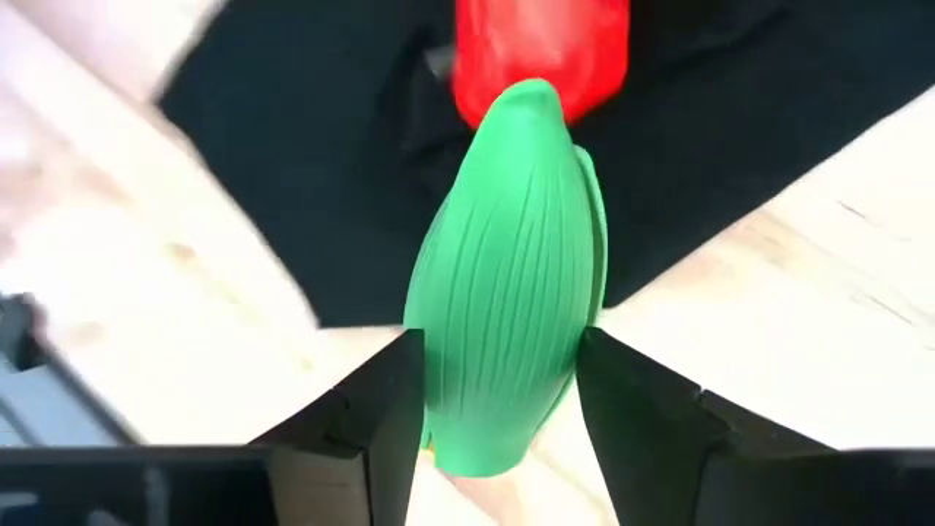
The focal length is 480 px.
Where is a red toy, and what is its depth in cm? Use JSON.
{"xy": [552, 41], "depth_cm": 14.0}
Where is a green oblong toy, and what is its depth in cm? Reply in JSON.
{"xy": [504, 298], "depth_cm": 9.5}
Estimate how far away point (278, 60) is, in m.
0.227
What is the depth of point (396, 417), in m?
0.073
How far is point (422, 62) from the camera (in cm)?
19.0
